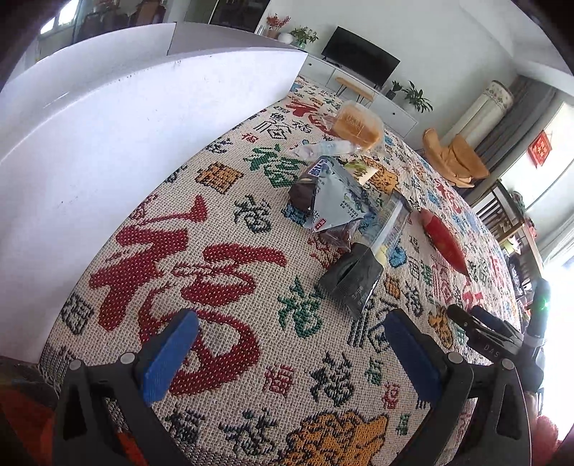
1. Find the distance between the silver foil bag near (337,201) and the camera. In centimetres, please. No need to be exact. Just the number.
17
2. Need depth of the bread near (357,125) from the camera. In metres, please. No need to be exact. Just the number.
0.30
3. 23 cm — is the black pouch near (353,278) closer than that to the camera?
Yep.
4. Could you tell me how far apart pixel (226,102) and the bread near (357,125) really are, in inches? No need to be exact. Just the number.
9
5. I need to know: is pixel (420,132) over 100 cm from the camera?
Yep.
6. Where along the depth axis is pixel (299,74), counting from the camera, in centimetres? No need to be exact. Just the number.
213
